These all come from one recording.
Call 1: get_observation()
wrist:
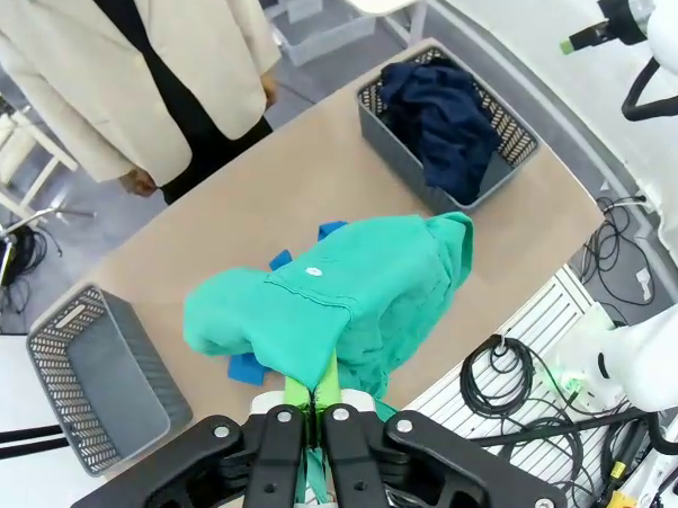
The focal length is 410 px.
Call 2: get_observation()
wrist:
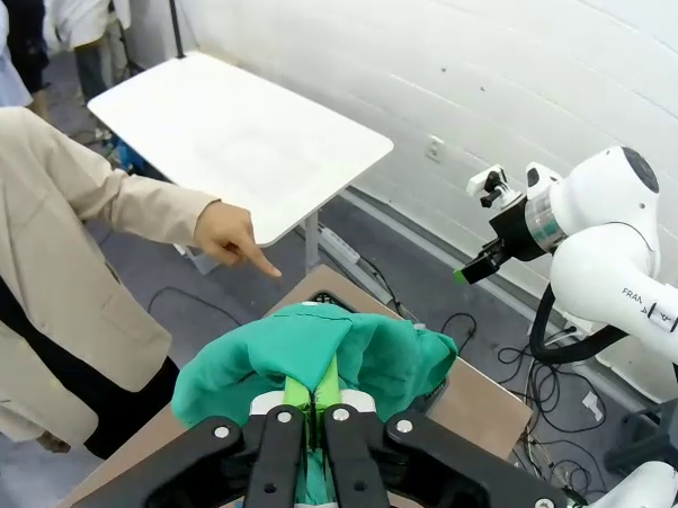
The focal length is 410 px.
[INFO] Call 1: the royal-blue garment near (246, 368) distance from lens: 63.7 centimetres
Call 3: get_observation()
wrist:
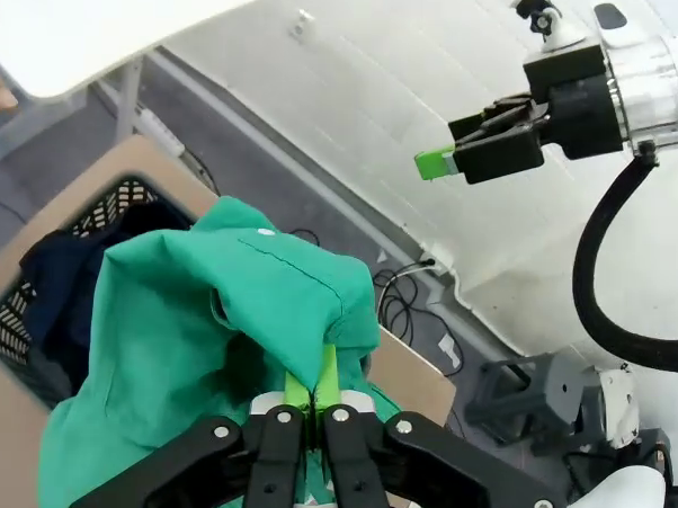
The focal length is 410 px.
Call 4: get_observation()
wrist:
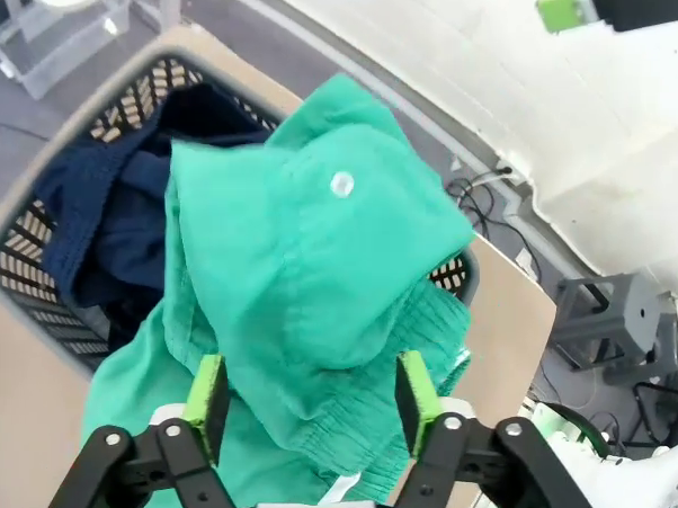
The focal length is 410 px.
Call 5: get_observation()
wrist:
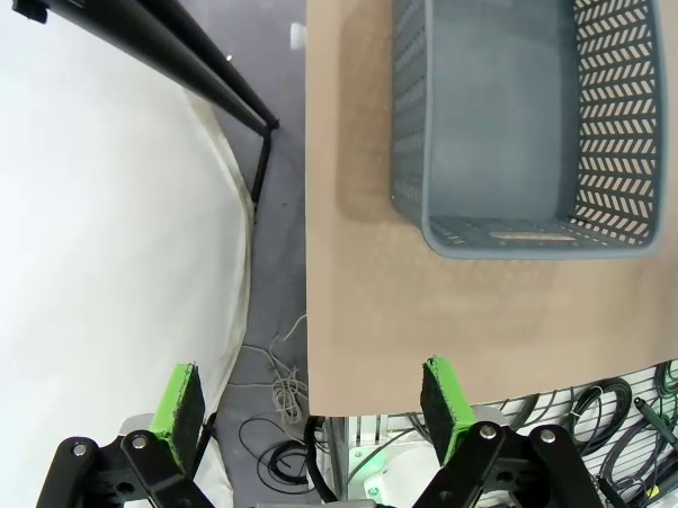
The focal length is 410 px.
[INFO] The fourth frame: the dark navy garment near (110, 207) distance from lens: 21.1 centimetres
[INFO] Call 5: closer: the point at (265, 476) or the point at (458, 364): The point at (458, 364)
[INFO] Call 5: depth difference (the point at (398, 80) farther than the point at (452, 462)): 22.2 centimetres
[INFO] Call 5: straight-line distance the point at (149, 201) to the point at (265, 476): 127.9 centimetres
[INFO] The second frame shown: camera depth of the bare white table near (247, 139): 127.0 centimetres
